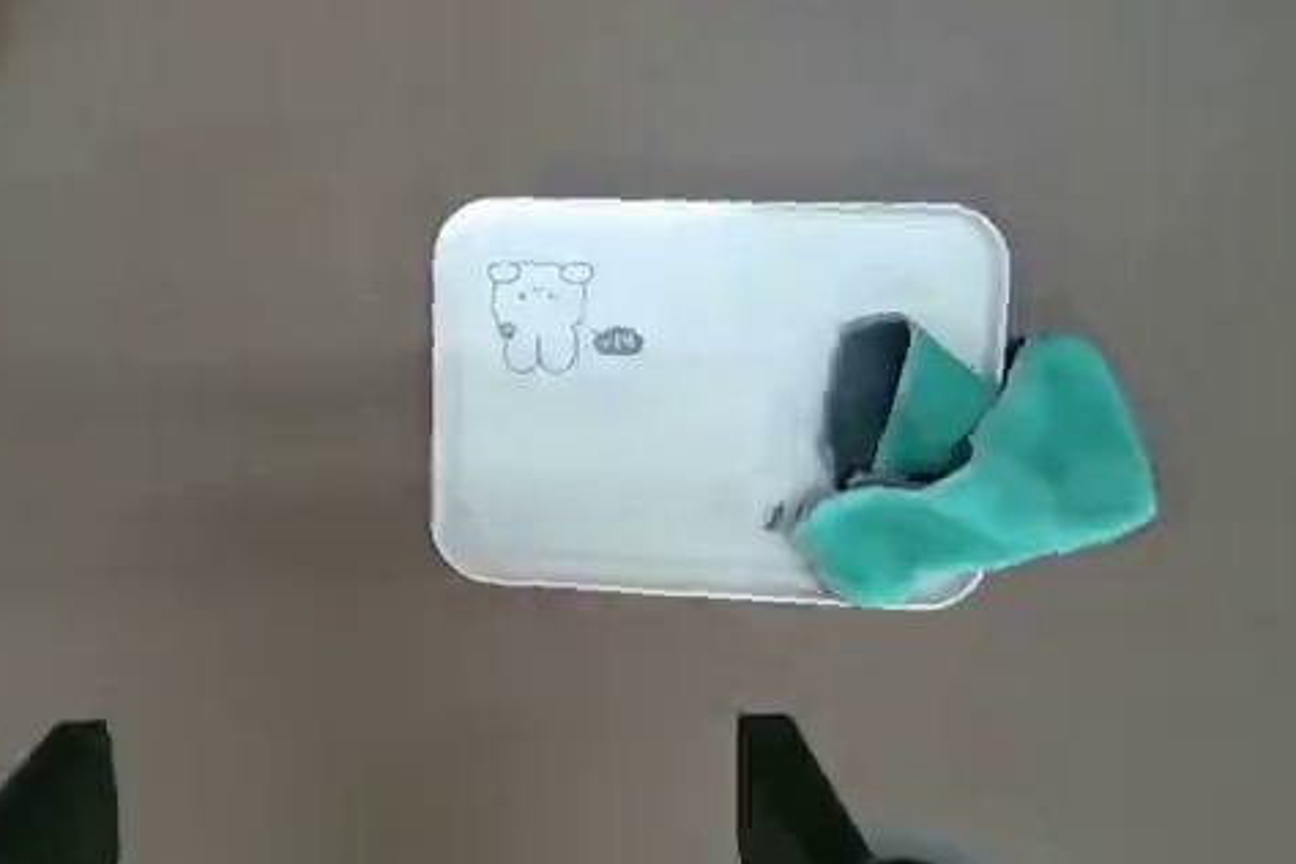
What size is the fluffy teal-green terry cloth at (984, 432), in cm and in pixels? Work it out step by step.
Real span ~ 15.0 cm
Edge pixels: (836, 477), (1121, 391)
Span in the image = sqrt((1121 - 836)**2 + (477 - 391)**2) = 298 px
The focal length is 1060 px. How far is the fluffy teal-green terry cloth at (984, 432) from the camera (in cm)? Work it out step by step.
Distance from the camera = focal length * real span / span in the image = 1060 * 15.0 / 298 = 53.4 cm
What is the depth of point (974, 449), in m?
0.537
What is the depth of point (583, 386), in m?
0.602
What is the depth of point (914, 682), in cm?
59.3
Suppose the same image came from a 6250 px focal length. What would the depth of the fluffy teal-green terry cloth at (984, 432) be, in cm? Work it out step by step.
Distance from the camera = focal length * real span / span in the image = 6250 * 15.0 / 298 = 314.6 cm
